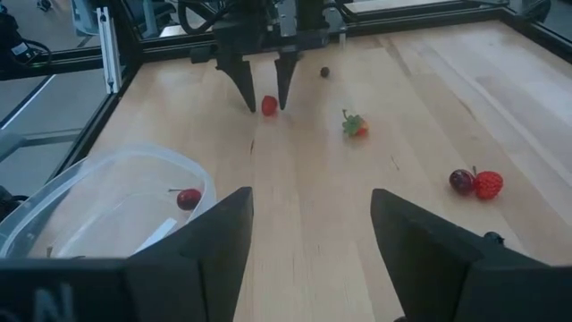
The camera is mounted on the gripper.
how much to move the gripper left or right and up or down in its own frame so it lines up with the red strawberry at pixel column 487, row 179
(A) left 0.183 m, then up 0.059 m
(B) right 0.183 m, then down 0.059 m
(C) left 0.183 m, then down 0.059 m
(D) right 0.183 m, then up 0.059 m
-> B
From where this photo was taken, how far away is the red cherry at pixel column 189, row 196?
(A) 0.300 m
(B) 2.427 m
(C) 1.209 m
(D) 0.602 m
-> A
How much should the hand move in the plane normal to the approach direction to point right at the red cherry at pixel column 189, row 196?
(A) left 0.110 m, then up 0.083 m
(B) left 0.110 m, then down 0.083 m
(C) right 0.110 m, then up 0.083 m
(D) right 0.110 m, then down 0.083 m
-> B
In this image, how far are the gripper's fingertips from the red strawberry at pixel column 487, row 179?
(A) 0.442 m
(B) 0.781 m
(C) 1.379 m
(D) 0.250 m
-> D
